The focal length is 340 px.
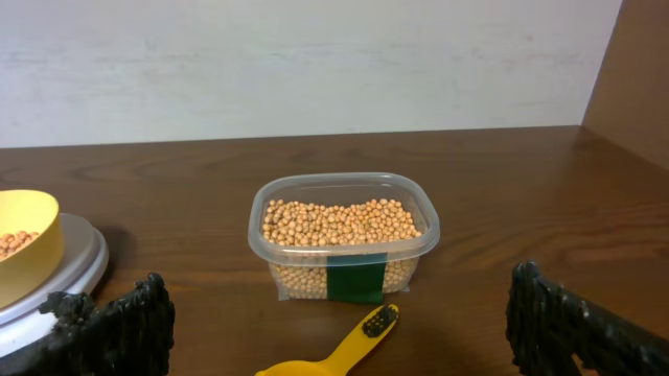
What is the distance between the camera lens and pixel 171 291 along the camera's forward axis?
31.4 centimetres

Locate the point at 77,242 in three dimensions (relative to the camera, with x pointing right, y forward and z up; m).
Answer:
(-0.237, 0.315, -0.053)

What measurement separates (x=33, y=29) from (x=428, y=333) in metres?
0.661

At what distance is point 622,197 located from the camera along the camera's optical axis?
438 mm

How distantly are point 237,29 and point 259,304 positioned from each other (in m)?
0.420

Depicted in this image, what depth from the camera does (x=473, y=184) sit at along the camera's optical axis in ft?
1.546

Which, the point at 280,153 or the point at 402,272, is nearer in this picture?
the point at 402,272

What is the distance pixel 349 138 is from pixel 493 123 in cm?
28.6

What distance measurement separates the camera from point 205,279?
0.326 metres

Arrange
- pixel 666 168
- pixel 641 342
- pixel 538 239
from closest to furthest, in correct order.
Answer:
pixel 641 342 < pixel 538 239 < pixel 666 168

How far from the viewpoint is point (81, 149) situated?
1.908ft

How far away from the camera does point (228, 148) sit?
1.891 feet

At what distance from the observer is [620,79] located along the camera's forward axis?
583 millimetres

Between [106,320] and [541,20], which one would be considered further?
[541,20]

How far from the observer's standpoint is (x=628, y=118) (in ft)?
1.883

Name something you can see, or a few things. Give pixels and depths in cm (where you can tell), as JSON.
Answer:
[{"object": "clear plastic container", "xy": [343, 242]}, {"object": "wooden side panel", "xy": [638, 72], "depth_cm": 55.2}]

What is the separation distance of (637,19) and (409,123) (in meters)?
0.394

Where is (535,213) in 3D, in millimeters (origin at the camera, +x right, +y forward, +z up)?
(248, 409, -33)
